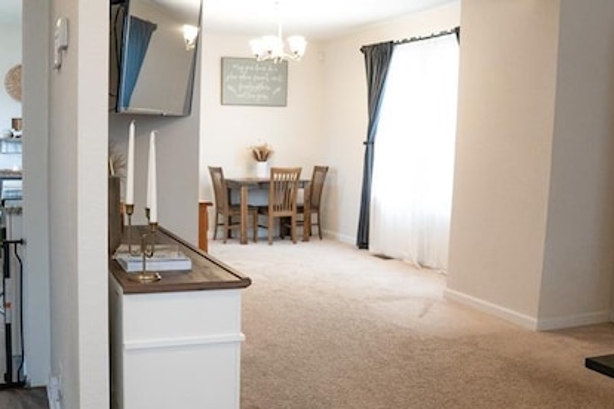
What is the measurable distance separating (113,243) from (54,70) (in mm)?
835

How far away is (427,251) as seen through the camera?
255 inches

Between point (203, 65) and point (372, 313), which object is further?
point (203, 65)

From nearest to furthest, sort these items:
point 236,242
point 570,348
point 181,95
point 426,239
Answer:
point 181,95, point 570,348, point 426,239, point 236,242

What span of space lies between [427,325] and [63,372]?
2665mm

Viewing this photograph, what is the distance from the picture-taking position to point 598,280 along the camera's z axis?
462cm

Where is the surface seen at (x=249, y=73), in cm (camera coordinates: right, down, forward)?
(-71, -161, 806)

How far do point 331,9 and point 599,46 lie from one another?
2699 millimetres

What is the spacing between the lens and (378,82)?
7124mm

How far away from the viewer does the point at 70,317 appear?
204cm

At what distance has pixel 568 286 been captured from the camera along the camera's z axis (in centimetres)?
449

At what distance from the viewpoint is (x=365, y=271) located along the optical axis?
6176 millimetres

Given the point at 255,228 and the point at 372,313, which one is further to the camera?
the point at 255,228

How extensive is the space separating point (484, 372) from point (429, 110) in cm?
347

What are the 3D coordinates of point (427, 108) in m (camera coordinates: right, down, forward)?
(1.16, -0.93, 6.52)

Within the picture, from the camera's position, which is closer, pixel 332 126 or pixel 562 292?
pixel 562 292

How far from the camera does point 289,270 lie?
6108mm

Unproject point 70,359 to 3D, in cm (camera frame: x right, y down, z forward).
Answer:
(-77, 51, 207)

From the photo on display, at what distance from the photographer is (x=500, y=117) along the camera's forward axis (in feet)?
15.2

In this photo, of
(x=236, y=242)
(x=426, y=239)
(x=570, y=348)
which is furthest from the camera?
(x=236, y=242)

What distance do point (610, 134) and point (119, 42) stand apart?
331 centimetres

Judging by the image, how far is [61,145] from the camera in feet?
7.53

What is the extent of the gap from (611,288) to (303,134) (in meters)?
4.54
